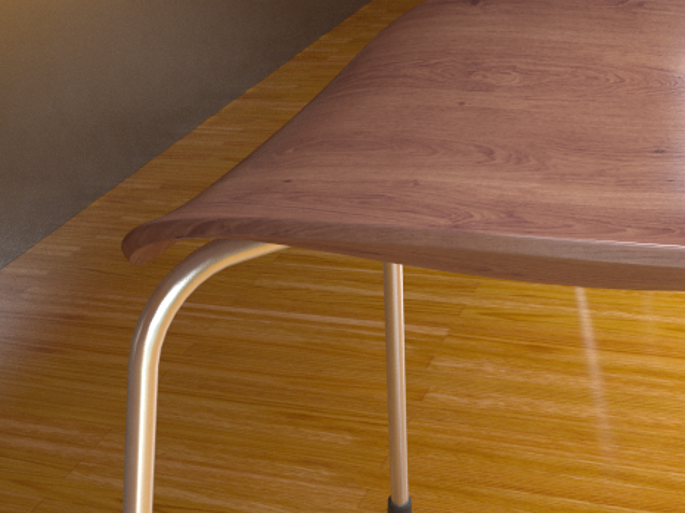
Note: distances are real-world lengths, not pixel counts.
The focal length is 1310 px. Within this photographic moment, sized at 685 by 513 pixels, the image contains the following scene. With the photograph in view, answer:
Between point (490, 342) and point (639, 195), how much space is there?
69cm

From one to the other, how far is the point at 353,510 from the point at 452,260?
23.4 inches

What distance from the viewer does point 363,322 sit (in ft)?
4.09

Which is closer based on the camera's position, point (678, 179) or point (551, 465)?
point (678, 179)

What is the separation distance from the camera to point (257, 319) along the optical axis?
4.16 feet

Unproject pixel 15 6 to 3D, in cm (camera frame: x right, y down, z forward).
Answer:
(-36, -28, 141)

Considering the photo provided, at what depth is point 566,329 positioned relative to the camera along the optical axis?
120 centimetres

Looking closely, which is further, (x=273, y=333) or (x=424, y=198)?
(x=273, y=333)

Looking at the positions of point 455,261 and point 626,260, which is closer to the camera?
point 626,260

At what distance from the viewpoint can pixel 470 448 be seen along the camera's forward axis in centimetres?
104

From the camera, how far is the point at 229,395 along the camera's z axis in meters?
1.14

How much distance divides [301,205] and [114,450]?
24.3 inches

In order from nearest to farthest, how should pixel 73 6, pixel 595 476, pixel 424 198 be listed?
pixel 424 198, pixel 595 476, pixel 73 6

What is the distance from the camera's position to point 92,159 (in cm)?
159

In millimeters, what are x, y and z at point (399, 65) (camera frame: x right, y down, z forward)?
(30, -100, 685)

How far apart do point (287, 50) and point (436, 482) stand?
4.09 ft

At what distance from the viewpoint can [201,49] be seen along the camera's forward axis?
184 cm

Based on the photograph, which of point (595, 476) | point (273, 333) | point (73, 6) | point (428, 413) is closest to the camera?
point (595, 476)

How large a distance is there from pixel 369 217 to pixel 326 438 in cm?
60

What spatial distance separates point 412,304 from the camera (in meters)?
1.27

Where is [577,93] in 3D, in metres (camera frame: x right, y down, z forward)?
(0.11, -0.08, 0.63)

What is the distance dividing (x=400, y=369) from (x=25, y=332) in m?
0.54

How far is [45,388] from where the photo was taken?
46.1 inches
